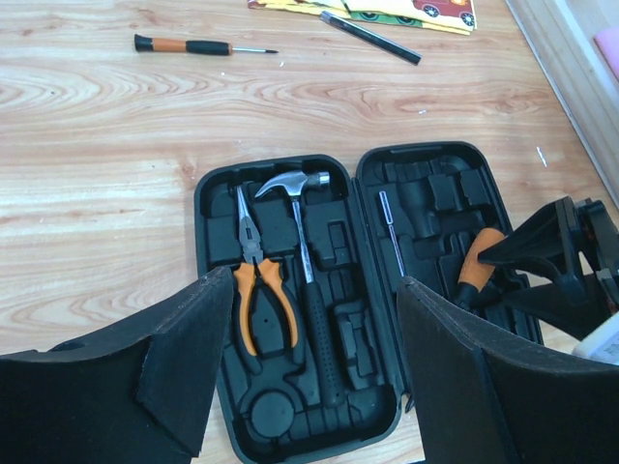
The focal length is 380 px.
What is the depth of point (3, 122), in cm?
33.8
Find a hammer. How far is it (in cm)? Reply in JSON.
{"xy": [293, 181], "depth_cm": 35.2}
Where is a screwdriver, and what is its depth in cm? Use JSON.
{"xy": [145, 43], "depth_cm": 37.0}
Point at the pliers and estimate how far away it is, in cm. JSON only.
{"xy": [248, 232], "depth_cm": 33.5}
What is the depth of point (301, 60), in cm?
41.4
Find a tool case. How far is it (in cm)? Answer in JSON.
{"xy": [439, 186], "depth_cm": 38.1}
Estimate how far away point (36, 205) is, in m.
0.328
